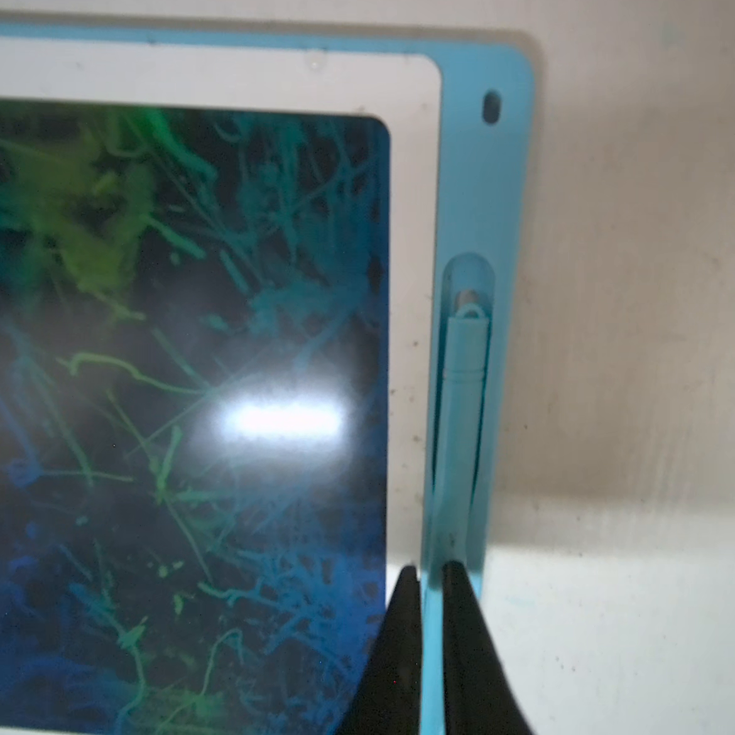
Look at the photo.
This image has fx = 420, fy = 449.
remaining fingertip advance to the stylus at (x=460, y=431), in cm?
1.5 centimetres

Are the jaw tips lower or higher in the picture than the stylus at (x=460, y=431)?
Lower

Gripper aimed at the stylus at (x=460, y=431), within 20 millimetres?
No

